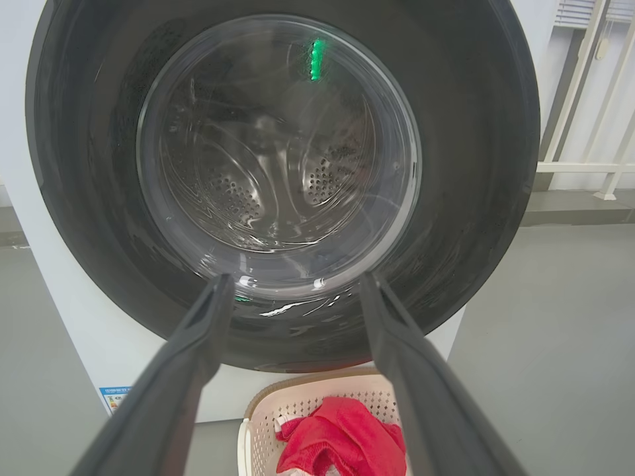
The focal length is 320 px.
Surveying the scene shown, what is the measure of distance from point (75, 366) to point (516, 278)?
1305mm

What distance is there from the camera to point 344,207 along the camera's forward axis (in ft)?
1.448

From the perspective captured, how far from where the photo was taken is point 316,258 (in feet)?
1.489

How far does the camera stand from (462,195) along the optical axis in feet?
1.261

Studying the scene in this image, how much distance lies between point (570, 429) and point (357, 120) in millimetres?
736

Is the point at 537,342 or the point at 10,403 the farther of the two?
the point at 537,342

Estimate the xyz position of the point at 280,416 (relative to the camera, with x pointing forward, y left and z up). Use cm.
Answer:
(49.8, 5.8, -28.6)

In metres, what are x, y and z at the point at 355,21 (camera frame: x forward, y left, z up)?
(0.308, -0.035, 0.202)

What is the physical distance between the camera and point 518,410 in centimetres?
66.1

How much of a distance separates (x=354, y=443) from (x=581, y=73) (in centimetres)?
150.4

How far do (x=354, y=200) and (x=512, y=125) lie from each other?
0.618 ft

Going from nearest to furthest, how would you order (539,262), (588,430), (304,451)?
(304,451) < (588,430) < (539,262)

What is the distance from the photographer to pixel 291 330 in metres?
0.439

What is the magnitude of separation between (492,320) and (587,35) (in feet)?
3.510

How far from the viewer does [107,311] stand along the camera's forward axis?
0.407m

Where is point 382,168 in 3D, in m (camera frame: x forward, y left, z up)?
(0.412, -0.081, 0.086)

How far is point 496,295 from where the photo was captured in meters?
1.039

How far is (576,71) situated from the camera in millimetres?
1223

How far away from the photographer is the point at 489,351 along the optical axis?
2.653 ft

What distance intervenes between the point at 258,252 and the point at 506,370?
677 millimetres

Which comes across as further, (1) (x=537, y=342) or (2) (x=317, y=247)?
(1) (x=537, y=342)

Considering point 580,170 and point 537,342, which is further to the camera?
point 580,170

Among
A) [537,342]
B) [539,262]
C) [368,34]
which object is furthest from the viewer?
[539,262]
